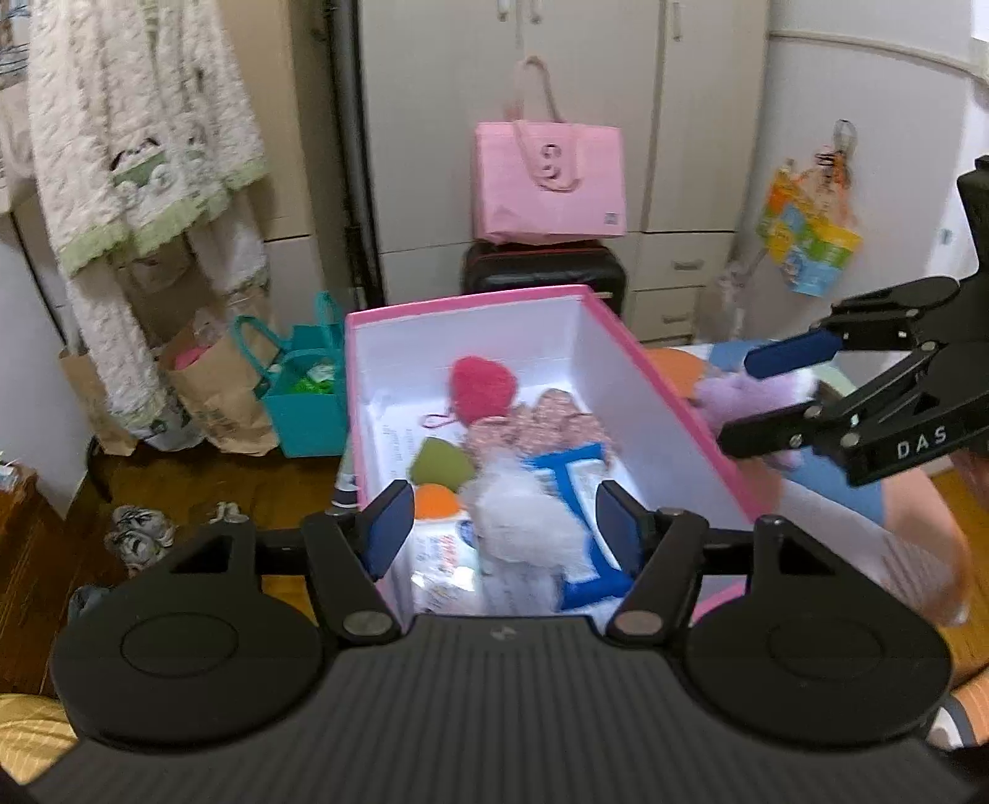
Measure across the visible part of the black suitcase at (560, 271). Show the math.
True size: about 36.2 cm
Edge pixels: (464, 258), (626, 280)
Size in pixels = sqrt((626 - 464)^2 + (280 - 258)^2) = 163 px
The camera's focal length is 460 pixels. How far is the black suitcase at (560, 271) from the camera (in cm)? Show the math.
Depth = focal length * true size / size in pixels = 460 * 36.2 / 163 = 102.2 cm
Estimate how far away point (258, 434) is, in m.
0.981
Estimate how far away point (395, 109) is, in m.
0.835
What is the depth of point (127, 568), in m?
0.803
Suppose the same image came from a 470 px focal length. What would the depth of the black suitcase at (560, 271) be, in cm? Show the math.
Depth = focal length * true size / size in pixels = 470 * 36.2 / 163 = 104.4 cm
